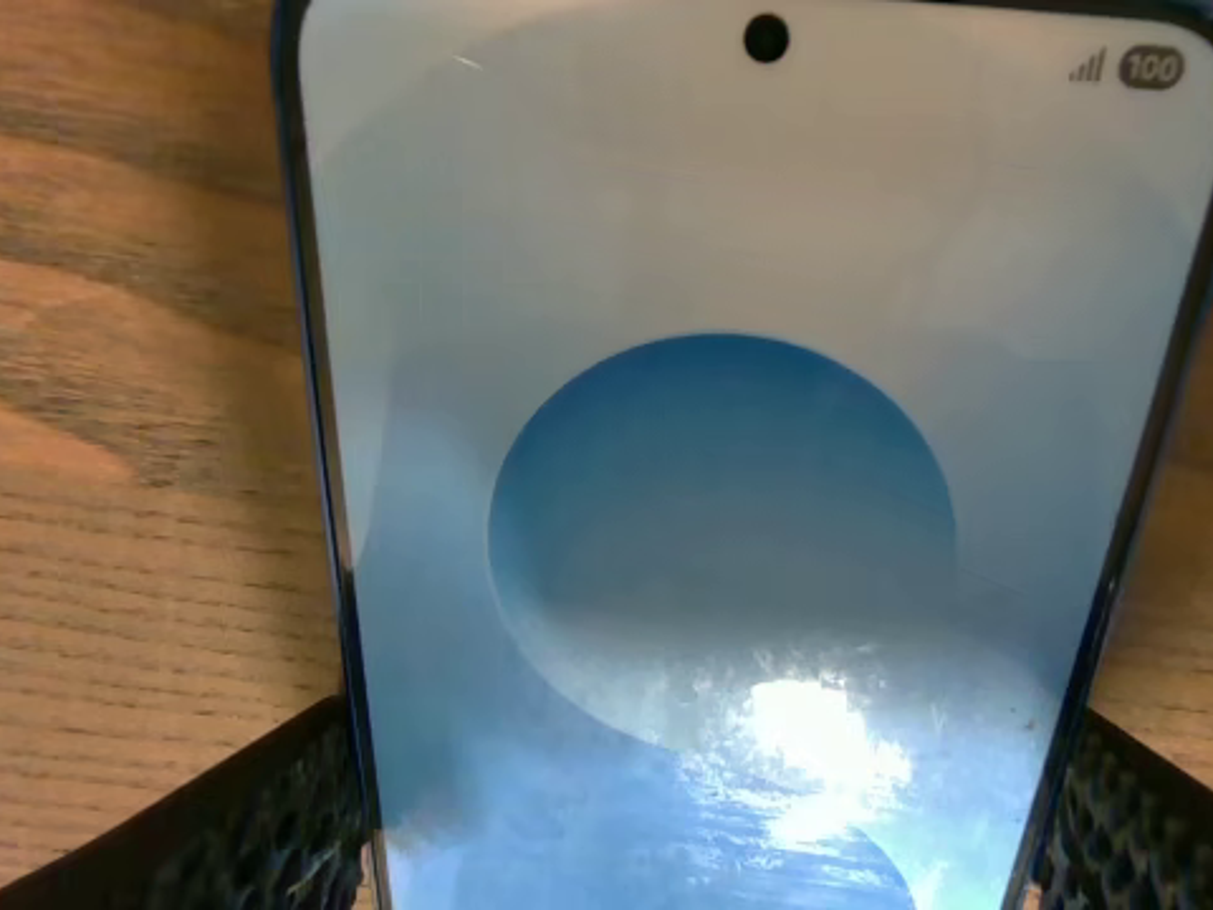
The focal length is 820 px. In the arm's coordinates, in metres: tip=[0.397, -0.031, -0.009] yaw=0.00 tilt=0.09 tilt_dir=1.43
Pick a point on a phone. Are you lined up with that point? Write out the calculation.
Phone: pixel (759, 261)
Where the gripper would land: (703, 746)
Offset right in the image ≈ 0.004 m
Offset up in the image ≈ 0.057 m
Image right, in the arm's axes = (cos(yaw), sin(yaw)) = (cos(0.00), sin(0.00)) = (1.000, 0.000)
Image up, in the arm's axes = (-sin(yaw), cos(yaw)) = (0.000, 1.000)
Move = offset right × image right + offset up × image up = 0.004 × (1.000, 0.000) + 0.057 × (0.000, 1.000) = (0.004, 0.057) m
Target = tip + move = (0.397, -0.031) + (0.004, 0.057) = (0.401, 0.026) m
Distance to move = √(0.004² + 0.057²) = 0.057 m
Lined up (within 0.02 m)? 0.057 ≥ 0.02, so no
